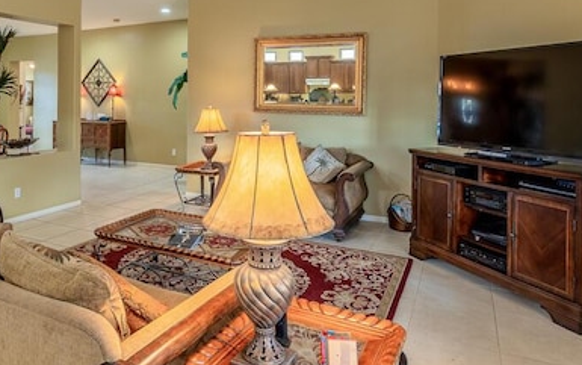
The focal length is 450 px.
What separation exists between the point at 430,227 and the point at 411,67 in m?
1.91

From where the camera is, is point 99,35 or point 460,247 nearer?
point 460,247

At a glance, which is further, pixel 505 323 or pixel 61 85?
pixel 61 85

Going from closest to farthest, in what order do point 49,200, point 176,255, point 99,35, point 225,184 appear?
point 225,184, point 176,255, point 49,200, point 99,35

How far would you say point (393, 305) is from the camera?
10.5ft

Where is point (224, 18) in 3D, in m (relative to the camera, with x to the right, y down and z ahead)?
(-0.90, -2.20, 5.74)

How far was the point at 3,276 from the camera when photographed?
147 cm

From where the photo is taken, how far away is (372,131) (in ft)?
17.2

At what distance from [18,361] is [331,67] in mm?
4624

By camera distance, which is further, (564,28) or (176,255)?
(564,28)

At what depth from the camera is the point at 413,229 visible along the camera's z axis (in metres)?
4.21

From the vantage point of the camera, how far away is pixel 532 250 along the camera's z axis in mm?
3221

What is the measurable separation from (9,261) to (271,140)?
3.19 feet

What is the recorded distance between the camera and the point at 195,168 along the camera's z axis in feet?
16.9

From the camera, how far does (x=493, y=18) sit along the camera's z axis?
4.16 meters

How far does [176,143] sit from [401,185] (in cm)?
502

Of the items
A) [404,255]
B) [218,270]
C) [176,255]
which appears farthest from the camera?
[404,255]

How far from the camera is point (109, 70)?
901 cm

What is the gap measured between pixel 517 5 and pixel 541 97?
3.82 feet

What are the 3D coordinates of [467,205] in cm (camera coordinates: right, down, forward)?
(137, 16, 372)

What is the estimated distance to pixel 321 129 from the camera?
5510 mm

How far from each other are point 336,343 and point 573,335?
2.12 meters

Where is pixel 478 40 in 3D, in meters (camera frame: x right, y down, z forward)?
(1.77, -1.37, 4.34)
